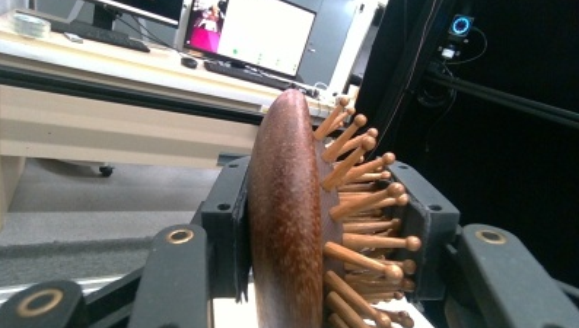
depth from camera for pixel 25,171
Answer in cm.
Maybe 153.8cm.

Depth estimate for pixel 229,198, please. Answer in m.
Roughly 0.083m.

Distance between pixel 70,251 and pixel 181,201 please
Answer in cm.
It comes to 60.3cm.

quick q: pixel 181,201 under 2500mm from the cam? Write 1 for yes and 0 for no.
1

